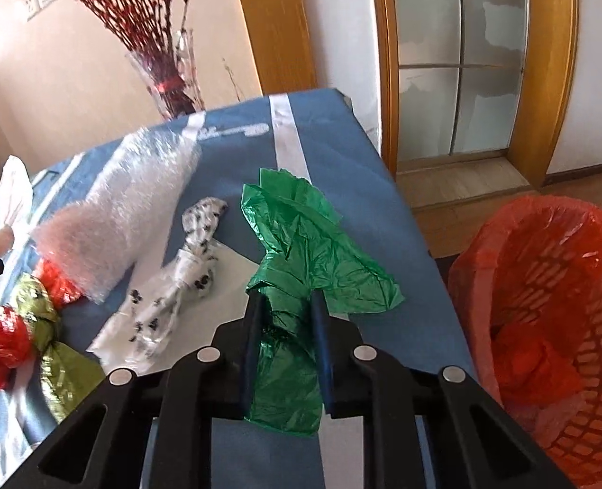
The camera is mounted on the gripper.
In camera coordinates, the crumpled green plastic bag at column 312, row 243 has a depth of 15 centimeters.
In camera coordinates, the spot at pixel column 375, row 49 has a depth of 69 centimeters.
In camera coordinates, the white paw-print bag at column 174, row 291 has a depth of 16 centimeters.
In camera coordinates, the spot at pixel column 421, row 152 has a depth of 135 centimeters.
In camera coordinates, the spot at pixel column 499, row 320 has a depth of 32 centimeters.
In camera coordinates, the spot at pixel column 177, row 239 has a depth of 23 centimeters.
